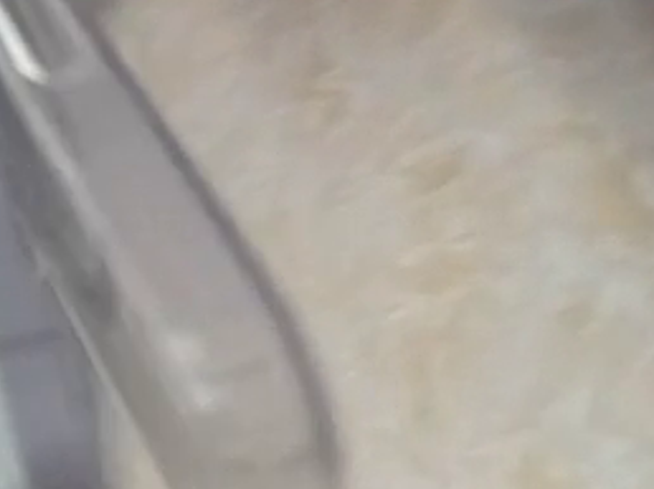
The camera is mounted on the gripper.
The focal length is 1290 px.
For this image, determine the depth of point [117, 67]. A rough figure will do. Answer: 12 cm
Is point [434, 69] nearer than 90 cm to the camera or not? (Y/N) Answer: Y
Could you tell me how far apart point [485, 29] and point [599, 49] really are? A rough figure will do. Answer: 5 cm
Depth check: which is nearer the camera, point [148, 3] or point [533, 338]? Answer: Point [533, 338]
depth of point [599, 49]
A rough figure will do. Answer: 37 cm
Point [434, 437] — depth? A rough figure will do. Answer: 35 cm
Along the viewing direction, how far away is point [485, 29]? A rough figure will do. Answer: 41 cm
